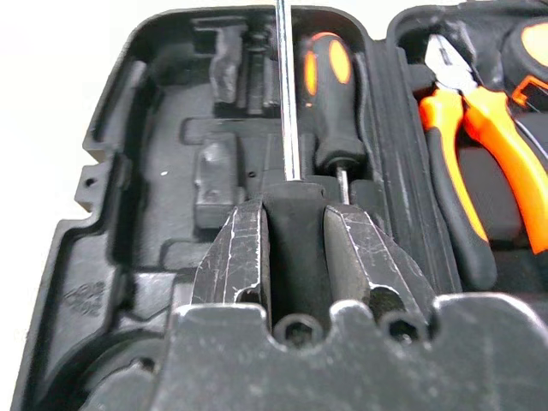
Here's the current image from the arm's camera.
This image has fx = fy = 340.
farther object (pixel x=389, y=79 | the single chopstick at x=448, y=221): no single chopstick in view
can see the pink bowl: false
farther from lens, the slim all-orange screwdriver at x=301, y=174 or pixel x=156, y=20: no slim all-orange screwdriver visible
